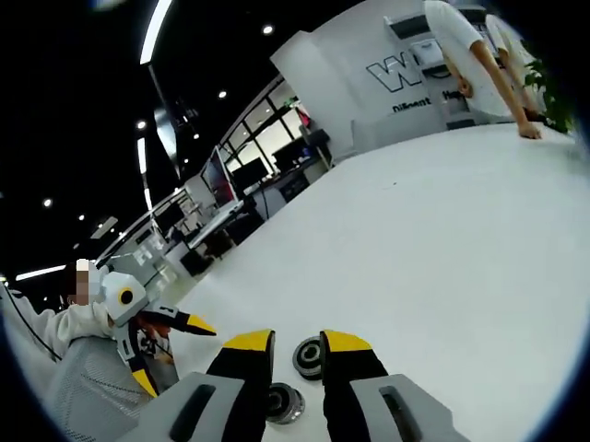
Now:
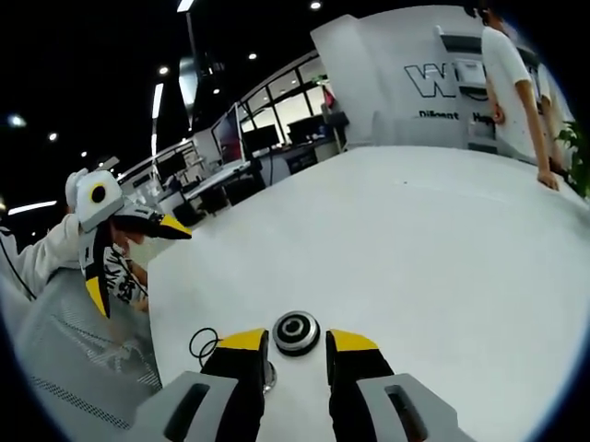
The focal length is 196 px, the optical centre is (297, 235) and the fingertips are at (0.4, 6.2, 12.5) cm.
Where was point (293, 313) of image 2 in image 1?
[310, 339]
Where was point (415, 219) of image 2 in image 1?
[410, 217]
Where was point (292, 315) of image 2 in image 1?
[309, 341]
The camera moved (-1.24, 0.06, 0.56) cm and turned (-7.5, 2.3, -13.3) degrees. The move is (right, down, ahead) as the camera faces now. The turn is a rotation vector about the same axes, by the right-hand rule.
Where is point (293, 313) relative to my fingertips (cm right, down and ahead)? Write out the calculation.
In image 1: (310, 339)
Lens distortion: too large to triangulate
Estimated depth ≈ 17.5 cm
Right of the camera ≈ -0.4 cm
Down from the camera ≈ 7.4 cm
Offset = (right, down, depth) - fingertips = (-0.4, 7.4, 17.5) - (0.4, 6.2, 12.5) = (-0.8, 1.2, 5.0) cm
Would closing now pinch that exact spot? no
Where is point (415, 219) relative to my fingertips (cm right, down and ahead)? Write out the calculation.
In image 1: (410, 217)
Lens distortion: too large to triangulate
Estimated depth ≈ 27.6 cm
Right of the camera ≈ 19.1 cm
Down from the camera ≈ -2.6 cm
Offset = (right, down, depth) - fingertips = (19.1, -2.6, 27.6) - (0.4, 6.2, 12.5) = (18.7, -8.8, 15.1) cm
Would closing now pinch that exact spot? no
